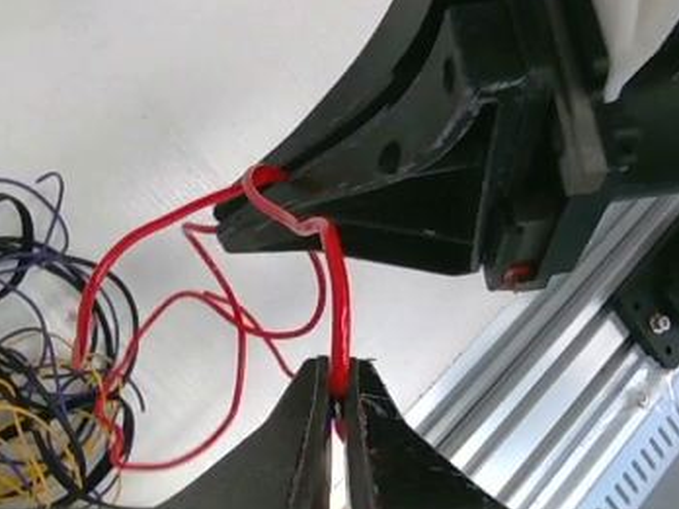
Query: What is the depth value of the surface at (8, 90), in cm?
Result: 39.3 cm.
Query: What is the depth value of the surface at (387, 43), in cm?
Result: 19.3 cm.
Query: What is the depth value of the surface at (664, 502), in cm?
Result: 52.1 cm.
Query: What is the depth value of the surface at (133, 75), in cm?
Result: 41.9 cm.
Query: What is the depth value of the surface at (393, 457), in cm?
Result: 9.2 cm.
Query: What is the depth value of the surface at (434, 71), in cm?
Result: 17.0 cm.
